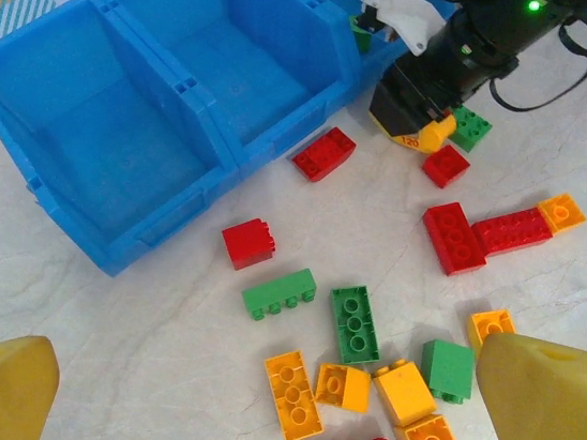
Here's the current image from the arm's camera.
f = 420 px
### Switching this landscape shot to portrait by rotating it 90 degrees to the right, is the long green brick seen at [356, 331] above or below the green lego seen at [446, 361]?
above

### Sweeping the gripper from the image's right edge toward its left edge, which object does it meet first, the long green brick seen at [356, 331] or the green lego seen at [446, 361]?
the green lego

